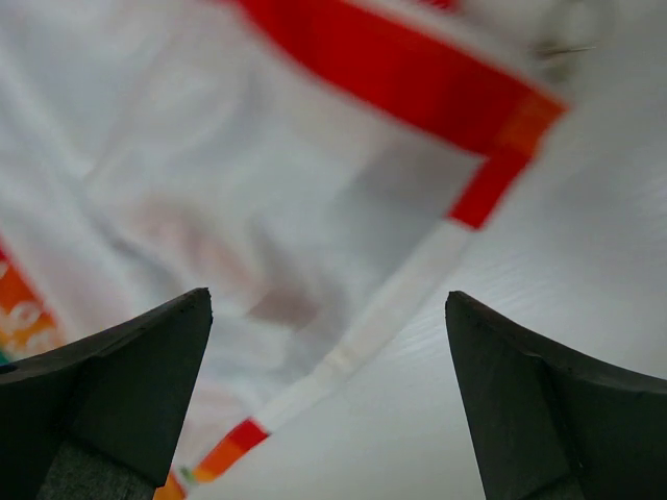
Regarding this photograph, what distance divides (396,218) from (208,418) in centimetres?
23.7

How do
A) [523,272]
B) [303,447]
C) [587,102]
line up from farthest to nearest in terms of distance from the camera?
1. [303,447]
2. [523,272]
3. [587,102]

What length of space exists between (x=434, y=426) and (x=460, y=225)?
13.3 centimetres

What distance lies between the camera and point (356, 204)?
21.5 cm

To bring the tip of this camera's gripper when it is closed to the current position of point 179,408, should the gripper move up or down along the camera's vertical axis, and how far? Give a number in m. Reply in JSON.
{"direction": "down", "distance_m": 0.030}

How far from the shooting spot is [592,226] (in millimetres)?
179

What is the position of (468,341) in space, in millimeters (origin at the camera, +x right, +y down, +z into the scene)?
(38, 28, 123)

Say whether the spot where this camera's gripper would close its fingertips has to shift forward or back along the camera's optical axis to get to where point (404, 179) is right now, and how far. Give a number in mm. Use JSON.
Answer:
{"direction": "forward", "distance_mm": 52}

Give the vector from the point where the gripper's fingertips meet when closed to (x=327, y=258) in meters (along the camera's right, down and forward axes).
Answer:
(-0.003, -0.012, 0.085)

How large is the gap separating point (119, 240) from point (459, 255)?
0.232 meters

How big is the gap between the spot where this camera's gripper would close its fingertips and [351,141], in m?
0.090

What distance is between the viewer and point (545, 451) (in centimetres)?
7.6

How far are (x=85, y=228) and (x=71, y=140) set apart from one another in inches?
2.64

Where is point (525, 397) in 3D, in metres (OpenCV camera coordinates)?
(0.038, 0.031, 0.084)

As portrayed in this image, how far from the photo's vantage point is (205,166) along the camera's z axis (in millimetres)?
240

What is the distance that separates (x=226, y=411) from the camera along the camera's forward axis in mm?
318

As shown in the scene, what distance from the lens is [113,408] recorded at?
0.087m

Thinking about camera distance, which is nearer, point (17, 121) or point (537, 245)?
point (537, 245)

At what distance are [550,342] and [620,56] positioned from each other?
0.125 metres

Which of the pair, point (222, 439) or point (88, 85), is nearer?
point (88, 85)

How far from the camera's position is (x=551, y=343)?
9.5 cm

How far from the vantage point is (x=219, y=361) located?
299mm

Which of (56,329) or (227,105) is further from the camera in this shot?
(56,329)

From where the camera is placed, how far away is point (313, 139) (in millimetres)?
210

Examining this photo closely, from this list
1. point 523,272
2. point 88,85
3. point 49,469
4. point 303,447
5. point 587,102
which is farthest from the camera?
point 303,447

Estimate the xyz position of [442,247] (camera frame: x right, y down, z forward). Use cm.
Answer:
(5.0, 0.0, 20.7)

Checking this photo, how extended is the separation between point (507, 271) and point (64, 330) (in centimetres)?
34.3
